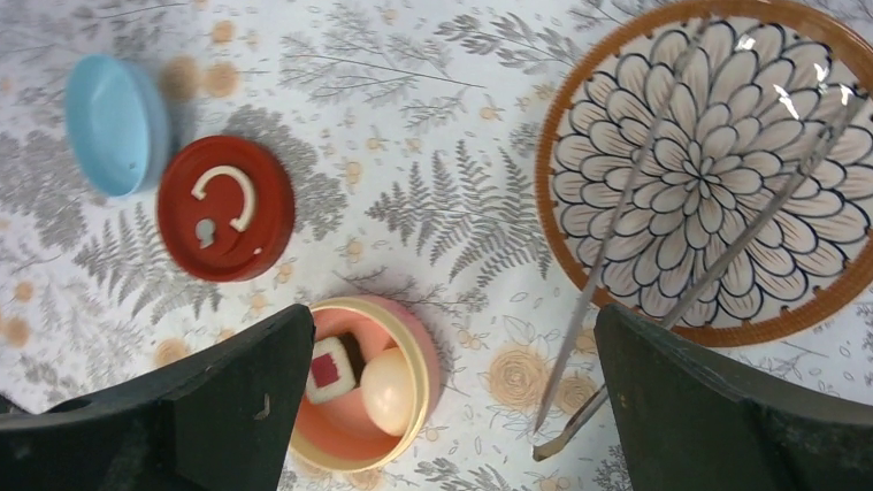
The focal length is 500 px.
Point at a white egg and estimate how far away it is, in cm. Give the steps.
Location: (385, 378)
Edge pixels: (386, 351), (386, 431)
Size in pixels = 431 − 351 = 80 px
True size ≈ 5.3 cm
Depth = focal length × true size ÷ size in pixels = 500 × 5.3 ÷ 80 = 33.1 cm
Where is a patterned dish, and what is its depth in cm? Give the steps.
Location: (775, 69)
Edge pixels: (679, 296), (792, 2)
Size in pixels = √((792 − 679)² + (296 − 2)²) = 315 px
True size ≈ 18.1 cm
Depth = focal length × true size ÷ size in pixels = 500 × 18.1 ÷ 315 = 28.7 cm
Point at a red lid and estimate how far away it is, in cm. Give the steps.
Location: (223, 171)
Edge pixels: (226, 136), (226, 281)
Size in pixels = 281 − 136 = 145 px
True size ≈ 11.2 cm
Depth = focal length × true size ÷ size in pixels = 500 × 11.2 ÷ 145 = 38.6 cm
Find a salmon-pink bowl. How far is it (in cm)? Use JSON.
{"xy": [338, 442], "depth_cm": 34.8}
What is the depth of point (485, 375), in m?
0.355
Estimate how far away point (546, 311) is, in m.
0.345
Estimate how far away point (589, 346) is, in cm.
33.8
